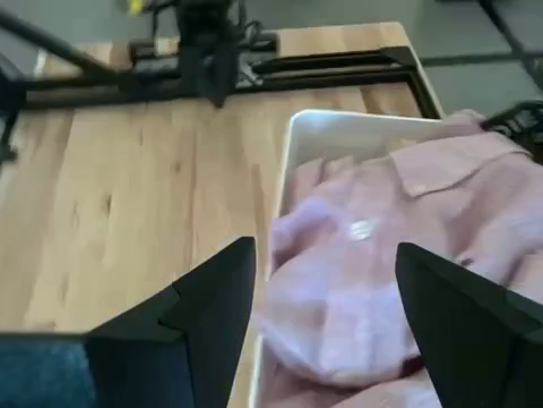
**Question:** Suppose the arm on whichever side of the frame is closer handles the pale button seen at 361,227. Is that the right-side arm?
**Answer:** yes

**Question:** Does dragging the pale button seen at 361,227 rightward take it away from the middle of the image?
**Answer:** yes

